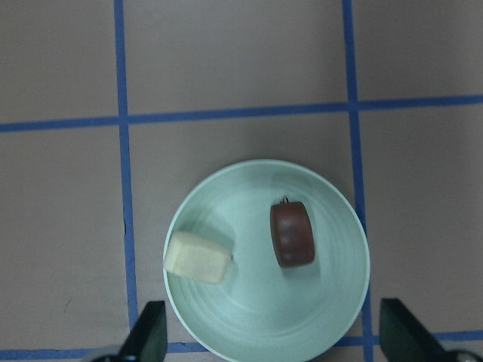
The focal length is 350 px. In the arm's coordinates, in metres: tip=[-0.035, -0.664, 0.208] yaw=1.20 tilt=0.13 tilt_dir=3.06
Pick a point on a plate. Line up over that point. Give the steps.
Plate: at (263, 316)
Where the gripper would land: (262, 240)
Gap right in the image ≈ 0.000 m
Gap up in the image ≈ -0.078 m
Image right, in the arm's axes = (cos(yaw), sin(yaw)) = (cos(1.20), sin(1.20)) = (0.362, 0.932)
Image up, in the arm's axes = (-sin(yaw), cos(yaw)) = (-0.932, 0.362)
Move = gap right × image right + gap up × image up = 0.000 × (0.362, 0.932) + (-0.078) × (-0.932, 0.362) = (0.073, -0.028) m
New position = tip + move = (-0.035, -0.664) + (0.073, -0.028) = (0.038, -0.692) m
Distance to move = √(0.073² + (-0.028)²) = 0.078 m
Already lined up (within 0.02 m)? 0.078 ≥ 0.02, so no
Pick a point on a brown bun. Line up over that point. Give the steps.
Brown bun: at (293, 233)
Where the gripper would land: (262, 240)
Gap right in the image ≈ 0.027 m
Gap up in the image ≈ 0.013 m
Image right, in the arm's axes = (cos(yaw), sin(yaw)) = (cos(1.20), sin(1.20)) = (0.362, 0.932)
Image up, in the arm's axes = (-sin(yaw), cos(yaw)) = (-0.932, 0.362)
Move = gap right × image right + gap up × image up = 0.027 × (0.362, 0.932) + 0.013 × (-0.932, 0.362) = (-0.002, 0.030) m
New position = tip + move = (-0.035, -0.664) + (-0.002, 0.030) = (-0.037, -0.634) m
Distance to move = √((-0.002)² + 0.030²) = 0.030 m
Already lined up (within 0.02 m)? 0.030 ≥ 0.02, so no
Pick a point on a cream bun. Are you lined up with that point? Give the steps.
Cream bun: at (198, 259)
Where the gripper would land: (262, 240)
Gap right in the image ≈ -0.061 m
Gap up in the image ≈ -0.010 m
Image right, in the arm's axes = (cos(yaw), sin(yaw)) = (cos(1.20), sin(1.20)) = (0.362, 0.932)
Image up, in the arm's axes = (-sin(yaw), cos(yaw)) = (-0.932, 0.362)
Move = gap right × image right + gap up × image up = -0.061 × (0.362, 0.932) + (-0.010) × (-0.932, 0.362) = (-0.013, -0.060) m
New position = tip + move = (-0.035, -0.664) + (-0.013, -0.060) = (-0.048, -0.724) m
Distance to move = √((-0.013)² + (-0.060)²) = 0.061 m
Lined up (within 0.02 m)? 0.061 ≥ 0.02, so no
